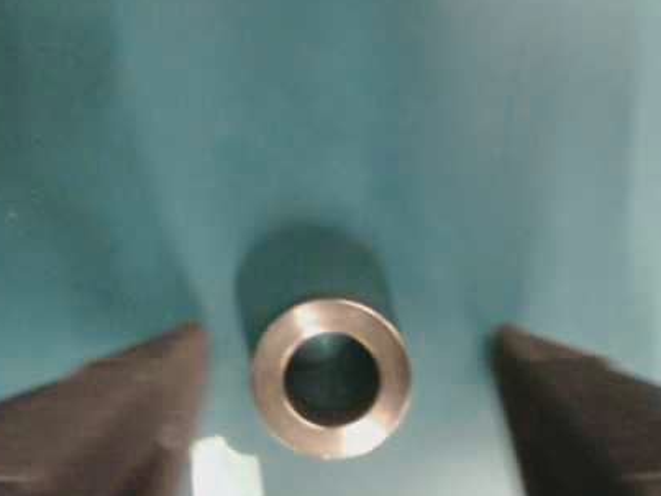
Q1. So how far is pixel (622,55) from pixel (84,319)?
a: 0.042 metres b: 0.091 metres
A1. b: 0.091 metres

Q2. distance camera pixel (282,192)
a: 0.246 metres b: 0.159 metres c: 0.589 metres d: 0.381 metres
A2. b: 0.159 metres

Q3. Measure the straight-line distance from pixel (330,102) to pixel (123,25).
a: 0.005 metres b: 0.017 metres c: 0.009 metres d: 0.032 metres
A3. d: 0.032 metres

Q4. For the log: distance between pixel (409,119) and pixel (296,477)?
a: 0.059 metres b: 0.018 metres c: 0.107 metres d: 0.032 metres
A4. a: 0.059 metres

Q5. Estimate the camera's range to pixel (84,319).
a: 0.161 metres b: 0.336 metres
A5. a: 0.161 metres

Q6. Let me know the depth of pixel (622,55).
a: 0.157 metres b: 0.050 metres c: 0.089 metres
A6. a: 0.157 metres

